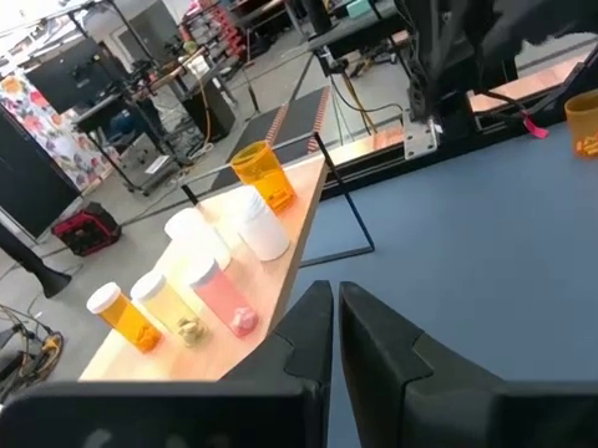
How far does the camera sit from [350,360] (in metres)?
0.09

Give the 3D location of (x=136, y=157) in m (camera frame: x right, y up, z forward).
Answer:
(-1.740, 0.712, 4.306)

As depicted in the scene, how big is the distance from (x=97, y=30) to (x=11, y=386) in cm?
302.8

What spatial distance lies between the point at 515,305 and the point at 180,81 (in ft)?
13.12

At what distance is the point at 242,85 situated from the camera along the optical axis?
4684 mm

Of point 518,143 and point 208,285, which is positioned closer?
point 208,285

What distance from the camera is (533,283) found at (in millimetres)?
381

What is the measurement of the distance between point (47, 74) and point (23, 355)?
2.25 m

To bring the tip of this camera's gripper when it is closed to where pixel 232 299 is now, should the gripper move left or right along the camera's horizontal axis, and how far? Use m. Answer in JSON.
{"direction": "left", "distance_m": 0.057}

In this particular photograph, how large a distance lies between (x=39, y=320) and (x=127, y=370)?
10.610 ft

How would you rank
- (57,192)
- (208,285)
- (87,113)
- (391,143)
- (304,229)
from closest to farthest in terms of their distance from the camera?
(208,285)
(304,229)
(391,143)
(87,113)
(57,192)

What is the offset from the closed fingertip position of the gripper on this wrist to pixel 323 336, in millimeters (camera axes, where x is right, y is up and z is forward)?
(-6, 0, -38)

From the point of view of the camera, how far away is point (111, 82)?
11.788 ft

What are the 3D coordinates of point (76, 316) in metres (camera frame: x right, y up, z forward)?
(-1.514, -0.632, 2.720)

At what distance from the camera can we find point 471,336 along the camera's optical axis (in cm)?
37.0

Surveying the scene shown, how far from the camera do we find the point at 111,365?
1.129 feet

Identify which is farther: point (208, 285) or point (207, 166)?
point (207, 166)

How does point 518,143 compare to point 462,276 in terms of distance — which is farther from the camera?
point 518,143

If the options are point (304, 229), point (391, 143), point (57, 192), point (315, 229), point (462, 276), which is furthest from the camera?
point (57, 192)

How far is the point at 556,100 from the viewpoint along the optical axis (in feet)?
1.73

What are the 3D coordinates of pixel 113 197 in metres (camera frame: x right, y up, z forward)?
(-2.033, 0.293, 4.415)

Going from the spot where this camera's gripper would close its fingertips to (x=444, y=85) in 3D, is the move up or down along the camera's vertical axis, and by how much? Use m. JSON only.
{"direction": "up", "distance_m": 0.206}

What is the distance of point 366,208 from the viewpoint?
23.96 inches

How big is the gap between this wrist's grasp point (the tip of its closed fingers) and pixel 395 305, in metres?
0.35

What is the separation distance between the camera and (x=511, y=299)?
0.38 m

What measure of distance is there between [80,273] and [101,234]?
0.35 metres

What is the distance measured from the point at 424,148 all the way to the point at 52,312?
3.17 meters
